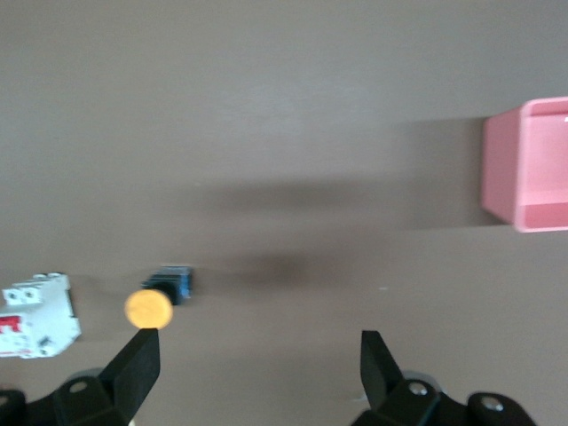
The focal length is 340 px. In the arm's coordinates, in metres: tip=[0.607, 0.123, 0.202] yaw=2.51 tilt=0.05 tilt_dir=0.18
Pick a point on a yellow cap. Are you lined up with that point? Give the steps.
Yellow cap: pixel (148, 310)
Where the gripper would land: (281, 240)
Offset right in the image ~ -0.116 m
Offset up in the image ~ -0.045 m
Image right, in the arm's axes = (cos(yaw), sin(yaw)) = (cos(2.51), sin(2.51)) = (-0.807, 0.590)
Image up, in the arm's axes = (-sin(yaw), cos(yaw)) = (-0.590, -0.807)
Move = offset right * image right + offset up * image up = -0.116 * (-0.807, 0.590) + (-0.045) * (-0.590, -0.807) = (0.120, -0.032) m
New position = tip + move = (0.607, 0.123) + (0.120, -0.032) = (0.727, 0.091) m
Length of the move = sqrt(0.120**2 + (-0.032)**2) = 0.124 m
Lined up (within 0.02 m)? 0.124 >= 0.02, so no
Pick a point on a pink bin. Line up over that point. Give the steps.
Pink bin: pixel (535, 168)
Where the gripper would land: (281, 240)
Offset right in the image ~ 0.262 m
Offset up in the image ~ 0.075 m
Image right, in the arm's axes = (cos(yaw), sin(yaw)) = (cos(2.51), sin(2.51)) = (-0.807, 0.590)
Image up, in the arm's axes = (-sin(yaw), cos(yaw)) = (-0.590, -0.807)
Move = offset right * image right + offset up * image up = 0.262 * (-0.807, 0.590) + 0.075 * (-0.590, -0.807) = (-0.256, 0.094) m
New position = tip + move = (0.607, 0.123) + (-0.256, 0.094) = (0.351, 0.217) m
Length of the move = sqrt((-0.256)**2 + 0.094**2) = 0.273 m
Lined up before the move (within 0.02 m)? 0.273 >= 0.02, so no
